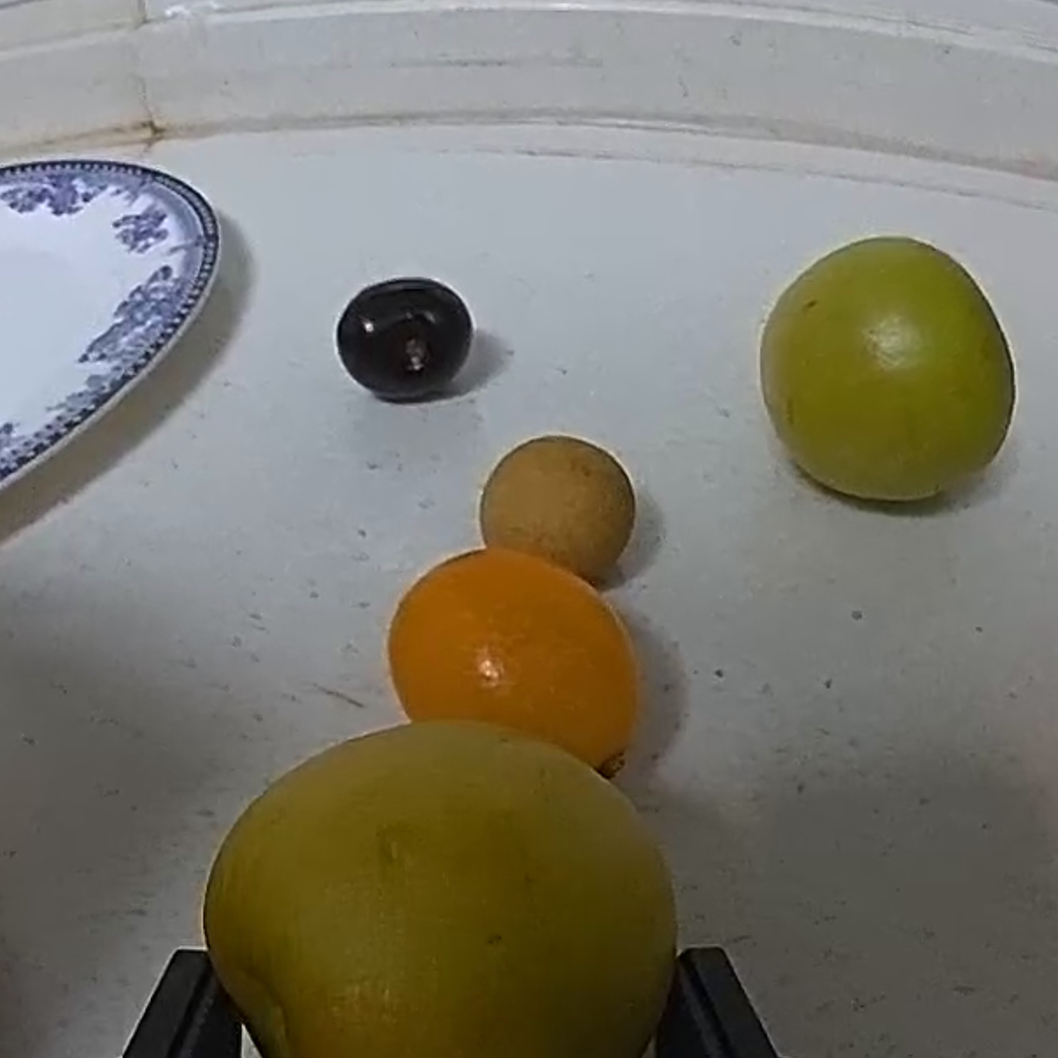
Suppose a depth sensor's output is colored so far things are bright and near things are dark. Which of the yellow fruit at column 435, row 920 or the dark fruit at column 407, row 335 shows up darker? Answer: the yellow fruit
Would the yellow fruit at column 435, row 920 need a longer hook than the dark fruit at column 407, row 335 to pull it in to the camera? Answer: no
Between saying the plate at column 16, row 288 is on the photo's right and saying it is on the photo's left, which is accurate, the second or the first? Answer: the second
